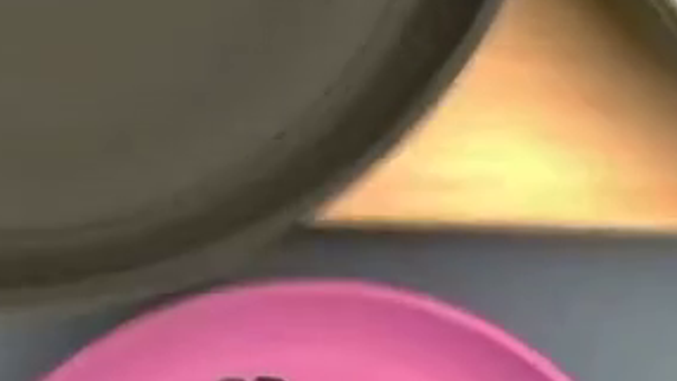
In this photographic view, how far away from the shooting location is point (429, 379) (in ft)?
0.657

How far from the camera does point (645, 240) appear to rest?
9.46 inches

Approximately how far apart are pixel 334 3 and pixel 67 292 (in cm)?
7.4

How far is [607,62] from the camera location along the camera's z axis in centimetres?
19.0

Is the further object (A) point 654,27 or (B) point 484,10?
(A) point 654,27

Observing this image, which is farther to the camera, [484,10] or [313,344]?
[313,344]

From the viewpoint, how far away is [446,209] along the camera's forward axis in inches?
6.88

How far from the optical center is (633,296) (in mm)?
236

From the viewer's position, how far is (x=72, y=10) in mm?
138

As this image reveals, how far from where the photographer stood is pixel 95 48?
0.138 m

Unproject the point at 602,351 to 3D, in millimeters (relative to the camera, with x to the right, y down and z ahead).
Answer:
(72, 46, 230)

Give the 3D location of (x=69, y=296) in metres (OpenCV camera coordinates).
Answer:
(-0.043, 0.017, 0.118)

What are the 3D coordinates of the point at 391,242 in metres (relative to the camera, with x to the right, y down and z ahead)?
(0.013, 0.015, 0.217)

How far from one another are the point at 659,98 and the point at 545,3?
34 mm

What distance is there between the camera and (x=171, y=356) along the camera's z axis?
17.6cm

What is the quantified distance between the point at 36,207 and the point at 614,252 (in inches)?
6.65

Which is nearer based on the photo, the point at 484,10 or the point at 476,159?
the point at 484,10

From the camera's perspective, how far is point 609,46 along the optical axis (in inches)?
7.53

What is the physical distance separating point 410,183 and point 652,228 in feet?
0.190

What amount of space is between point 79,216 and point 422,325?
9.5 cm
